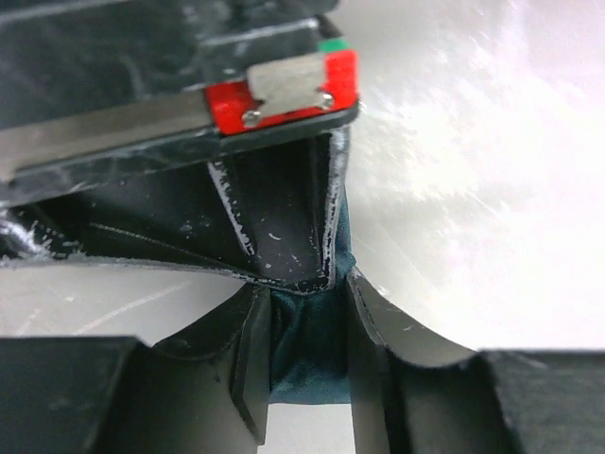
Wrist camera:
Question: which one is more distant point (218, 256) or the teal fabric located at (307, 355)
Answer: The teal fabric located at (307, 355).

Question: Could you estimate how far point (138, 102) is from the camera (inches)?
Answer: Roughly 1.8 inches.

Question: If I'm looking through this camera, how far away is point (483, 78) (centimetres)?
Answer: Roughly 13.0 centimetres.

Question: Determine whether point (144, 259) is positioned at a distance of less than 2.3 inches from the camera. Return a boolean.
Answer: False

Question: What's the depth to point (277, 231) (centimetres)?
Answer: Roughly 9.9 centimetres.

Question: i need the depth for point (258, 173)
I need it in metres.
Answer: Roughly 0.083 metres.

